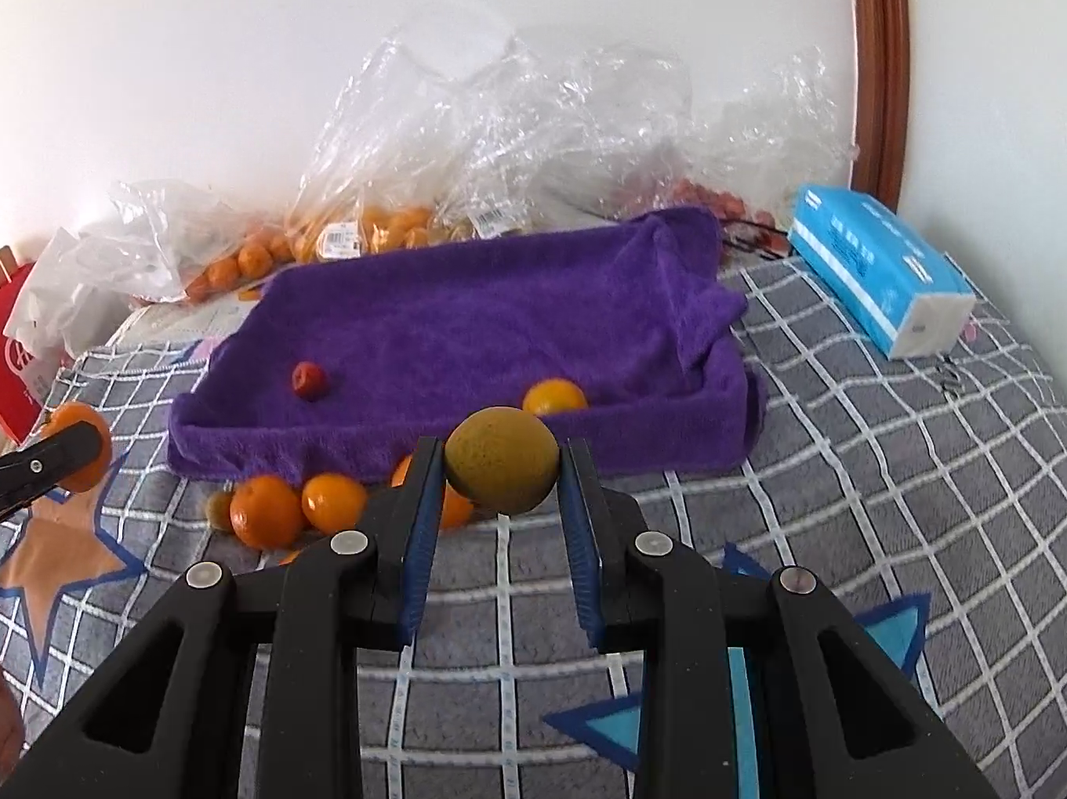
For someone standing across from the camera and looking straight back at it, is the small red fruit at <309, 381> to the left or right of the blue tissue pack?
Right
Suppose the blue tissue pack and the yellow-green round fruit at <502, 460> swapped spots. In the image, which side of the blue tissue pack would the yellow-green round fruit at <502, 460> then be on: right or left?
Right
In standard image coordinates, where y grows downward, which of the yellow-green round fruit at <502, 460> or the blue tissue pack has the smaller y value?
The blue tissue pack
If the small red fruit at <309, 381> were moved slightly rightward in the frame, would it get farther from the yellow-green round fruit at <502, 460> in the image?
No
